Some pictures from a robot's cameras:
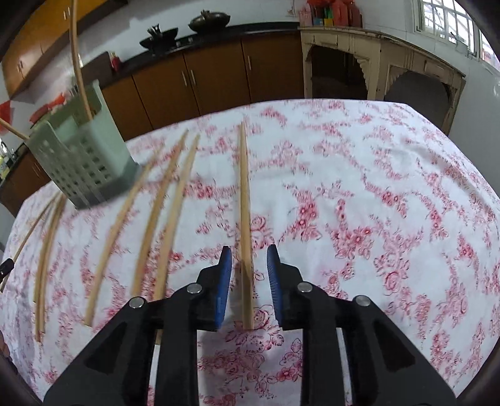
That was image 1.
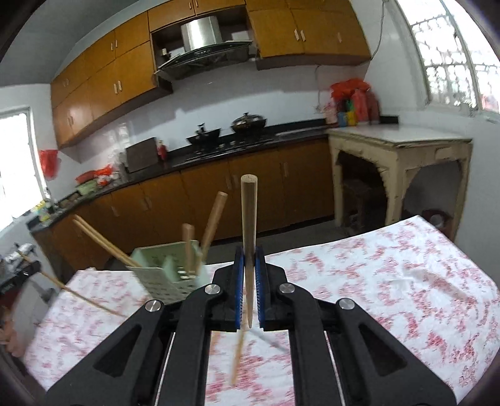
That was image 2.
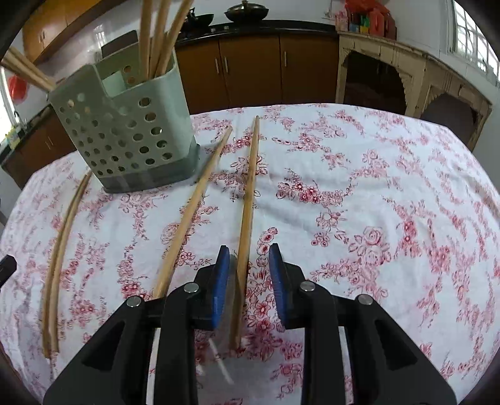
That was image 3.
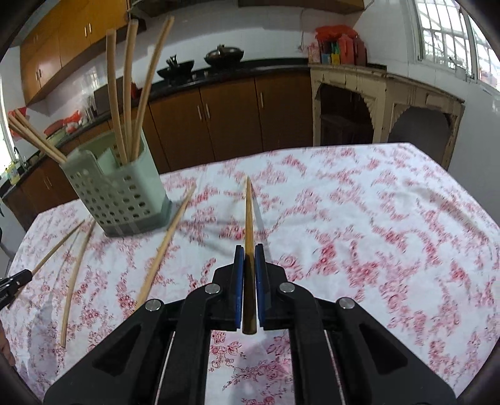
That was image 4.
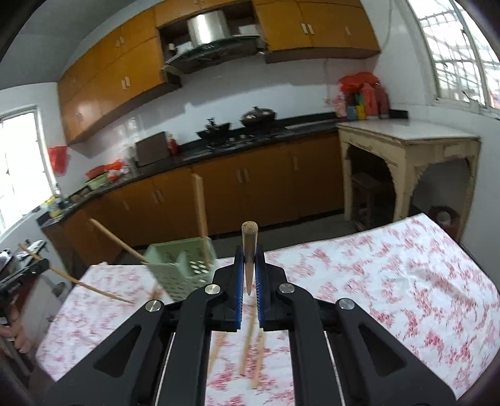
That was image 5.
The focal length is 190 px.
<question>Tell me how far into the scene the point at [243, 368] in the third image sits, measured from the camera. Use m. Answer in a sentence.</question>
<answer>The point at [243, 368] in the third image lies at roughly 0.083 m from the camera.</answer>
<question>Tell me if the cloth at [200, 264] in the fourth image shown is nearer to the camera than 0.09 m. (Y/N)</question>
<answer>N.</answer>
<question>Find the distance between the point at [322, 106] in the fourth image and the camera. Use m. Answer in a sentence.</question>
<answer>From the lens, the point at [322, 106] in the fourth image is about 1.192 m away.</answer>
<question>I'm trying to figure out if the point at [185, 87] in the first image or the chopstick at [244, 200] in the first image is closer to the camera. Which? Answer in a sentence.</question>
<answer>The point at [185, 87] in the first image and the chopstick at [244, 200] in the first image differ in depth, and the closer of them is the chopstick at [244, 200] in the first image.</answer>
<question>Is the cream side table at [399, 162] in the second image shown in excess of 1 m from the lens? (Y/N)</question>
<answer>N.</answer>
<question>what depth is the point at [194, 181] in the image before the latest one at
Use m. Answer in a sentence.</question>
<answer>Seen from the camera, the point at [194, 181] in the image before the latest one lies at a depth of 0.333 m.</answer>
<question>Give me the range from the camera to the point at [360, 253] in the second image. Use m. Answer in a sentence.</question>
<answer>The point at [360, 253] in the second image appears at a camera distance of 0.385 m.</answer>
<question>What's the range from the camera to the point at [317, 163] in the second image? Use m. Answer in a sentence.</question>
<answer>The depth of the point at [317, 163] in the second image is 1.399 m.</answer>
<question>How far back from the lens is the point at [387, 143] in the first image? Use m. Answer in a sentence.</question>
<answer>Along the camera's viewing axis, the point at [387, 143] in the first image is 0.219 m out.</answer>
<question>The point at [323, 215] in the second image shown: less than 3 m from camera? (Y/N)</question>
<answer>Y.</answer>
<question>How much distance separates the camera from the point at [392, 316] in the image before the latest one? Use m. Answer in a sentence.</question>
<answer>In camera coordinates, the point at [392, 316] in the image before the latest one has a depth of 0.120 m.</answer>
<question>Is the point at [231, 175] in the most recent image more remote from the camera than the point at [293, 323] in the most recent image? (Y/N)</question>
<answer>Y.</answer>
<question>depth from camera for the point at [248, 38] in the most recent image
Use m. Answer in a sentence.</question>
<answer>The point at [248, 38] in the most recent image sits 1.101 m from the camera.</answer>
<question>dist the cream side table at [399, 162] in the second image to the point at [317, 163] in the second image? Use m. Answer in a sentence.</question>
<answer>The direct distance between the cream side table at [399, 162] in the second image and the point at [317, 163] in the second image works out to 0.828 m.</answer>
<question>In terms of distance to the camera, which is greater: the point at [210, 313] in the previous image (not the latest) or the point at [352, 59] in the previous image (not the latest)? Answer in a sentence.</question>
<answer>In terms of distance to the camera, between the point at [210, 313] in the previous image (not the latest) and the point at [352, 59] in the previous image (not the latest) the larger belongs to the point at [352, 59] in the previous image (not the latest).</answer>
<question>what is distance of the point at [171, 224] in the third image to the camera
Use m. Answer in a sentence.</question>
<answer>The distance between the lens and the point at [171, 224] in the third image is 0.153 m.</answer>
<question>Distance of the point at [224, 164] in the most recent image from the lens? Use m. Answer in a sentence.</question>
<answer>Measured from the camera, the point at [224, 164] in the most recent image is 1.423 m away.</answer>
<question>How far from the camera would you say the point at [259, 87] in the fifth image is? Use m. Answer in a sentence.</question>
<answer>The estimated depth of the point at [259, 87] in the fifth image from the camera is 1.652 m.</answer>
